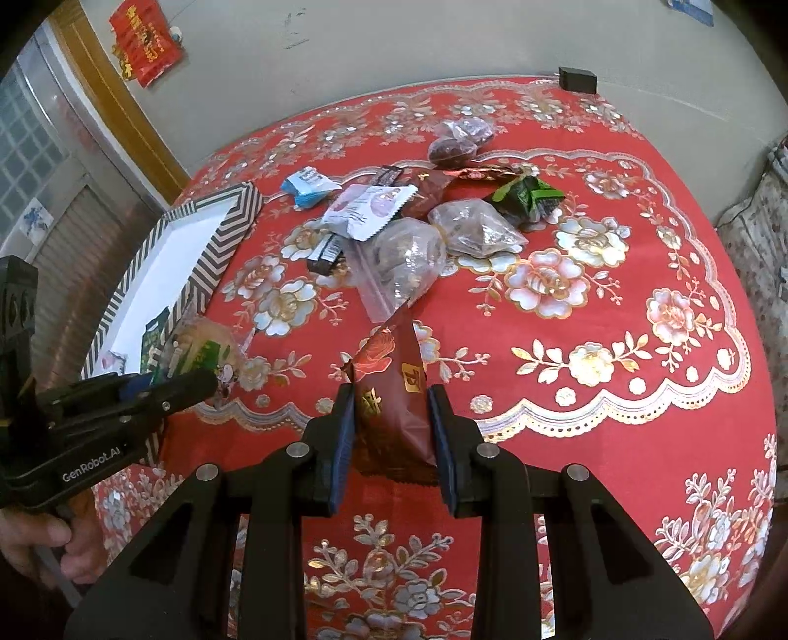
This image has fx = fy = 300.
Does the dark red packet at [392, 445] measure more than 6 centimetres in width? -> No
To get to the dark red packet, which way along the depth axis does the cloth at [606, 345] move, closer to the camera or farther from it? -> Closer
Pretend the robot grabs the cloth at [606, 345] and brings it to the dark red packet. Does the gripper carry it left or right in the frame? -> Left
